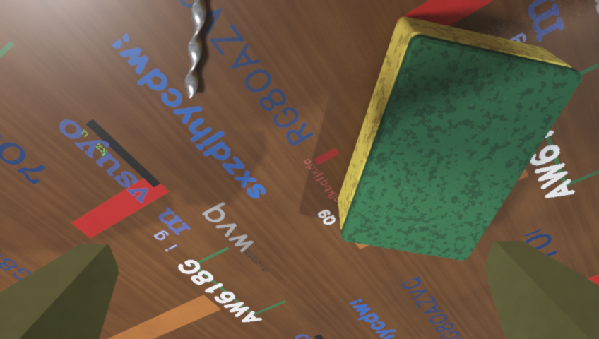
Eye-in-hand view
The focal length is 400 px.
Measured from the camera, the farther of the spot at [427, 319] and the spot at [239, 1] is the spot at [427, 319].
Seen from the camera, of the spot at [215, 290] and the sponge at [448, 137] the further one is the spot at [215, 290].
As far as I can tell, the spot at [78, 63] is eighteen centimetres from the camera.
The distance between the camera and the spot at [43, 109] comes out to nineteen centimetres.
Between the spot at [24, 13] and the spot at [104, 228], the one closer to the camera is the spot at [24, 13].
